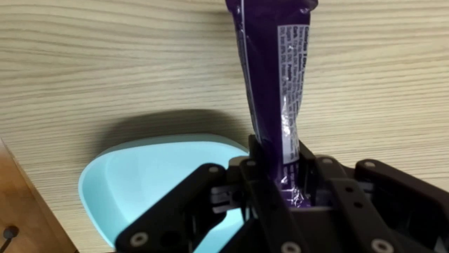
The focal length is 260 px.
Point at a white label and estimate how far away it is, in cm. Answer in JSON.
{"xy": [292, 32], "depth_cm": 11.2}
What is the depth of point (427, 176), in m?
0.300
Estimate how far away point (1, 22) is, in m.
0.189
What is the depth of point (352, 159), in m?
0.280
